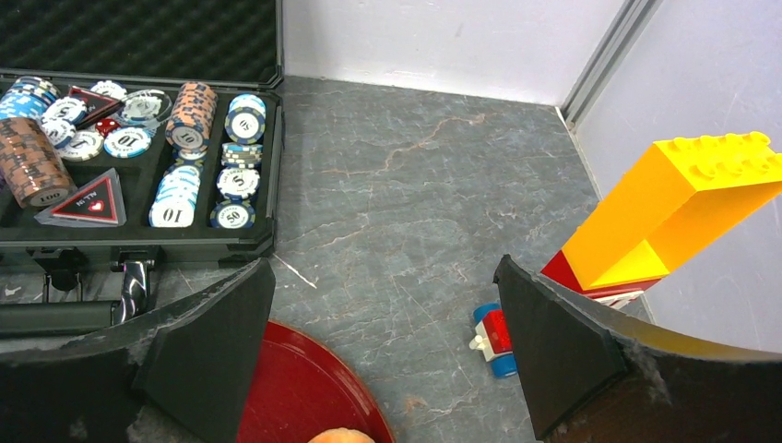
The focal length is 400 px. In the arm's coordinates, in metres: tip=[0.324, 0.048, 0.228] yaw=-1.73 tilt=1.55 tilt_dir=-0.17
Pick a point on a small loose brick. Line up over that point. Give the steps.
Small loose brick: pixel (492, 341)
Spot straight below the gripper: (350, 407)
Error right in the picture ≈ 0.117 m
Error up in the picture ≈ 0.051 m
Picture right, in the arm's axes = (cos(yaw), sin(yaw)) = (cos(-1.73), sin(-1.73)) = (-0.159, -0.987)
Picture up, in the arm's axes = (-sin(yaw), cos(yaw)) = (0.987, -0.159)
Move = error right × picture right + error up × picture up = 0.117 × (-0.159, -0.987) + 0.051 × (0.987, -0.159) = (0.032, -0.124) m
Goal = tip + move = (0.324, 0.048) + (0.032, -0.124) = (0.356, -0.076) m
Length of the move = √(0.032² + (-0.124)²) = 0.128 m
Lined up to begin with (within 0.02 m)? 0.128 ≥ 0.02, so no
